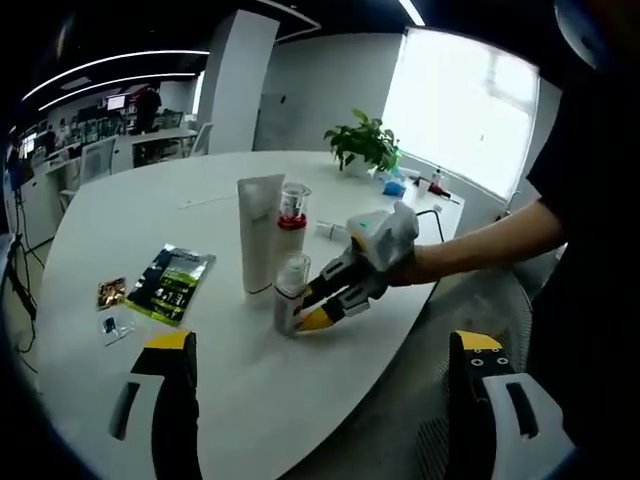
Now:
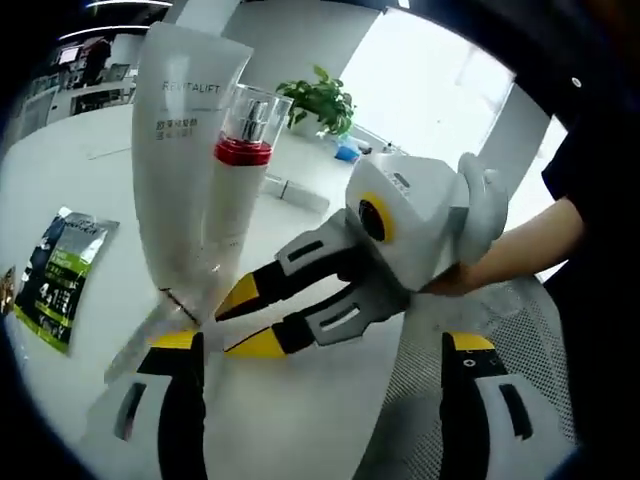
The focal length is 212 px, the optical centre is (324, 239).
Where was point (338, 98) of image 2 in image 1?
[380, 137]
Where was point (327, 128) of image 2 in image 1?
[376, 165]
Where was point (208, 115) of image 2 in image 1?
[272, 211]
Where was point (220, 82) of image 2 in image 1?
[274, 196]
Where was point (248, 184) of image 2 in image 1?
[297, 238]
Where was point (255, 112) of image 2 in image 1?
[296, 203]
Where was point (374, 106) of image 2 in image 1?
[420, 132]
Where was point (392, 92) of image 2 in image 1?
[434, 115]
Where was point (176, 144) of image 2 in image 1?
[260, 226]
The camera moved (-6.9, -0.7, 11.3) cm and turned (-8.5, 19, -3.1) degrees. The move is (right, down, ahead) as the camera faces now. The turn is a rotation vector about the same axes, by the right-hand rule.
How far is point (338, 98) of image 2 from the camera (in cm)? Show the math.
In image 1: (380, 137)
Lens distortion: too large to triangulate
Estimated depth ≈ 82.1 cm
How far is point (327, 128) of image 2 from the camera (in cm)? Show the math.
In image 1: (376, 165)
Lens distortion: too large to triangulate
Estimated depth ≈ 92.7 cm
